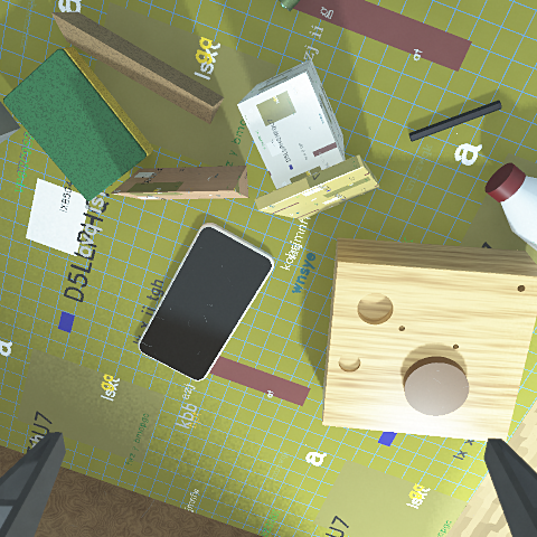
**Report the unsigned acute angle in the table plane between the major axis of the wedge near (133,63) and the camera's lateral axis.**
around 29°

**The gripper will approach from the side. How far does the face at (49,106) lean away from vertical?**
around 90°

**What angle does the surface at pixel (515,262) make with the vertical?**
around 0°

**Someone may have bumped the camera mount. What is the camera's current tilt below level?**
around 66°

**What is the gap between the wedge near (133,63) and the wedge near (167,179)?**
around 1.4 in

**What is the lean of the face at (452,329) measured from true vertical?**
around 90°

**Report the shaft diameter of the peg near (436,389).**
around 2.2 in

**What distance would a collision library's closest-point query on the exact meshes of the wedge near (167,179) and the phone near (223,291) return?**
around 0.9 in

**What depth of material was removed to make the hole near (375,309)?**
around 0.5 in

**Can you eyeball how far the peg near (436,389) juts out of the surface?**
around 0.4 in

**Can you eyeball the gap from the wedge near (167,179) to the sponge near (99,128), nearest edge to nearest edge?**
around 0.2 in

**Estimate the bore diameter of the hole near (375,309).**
around 1.2 in

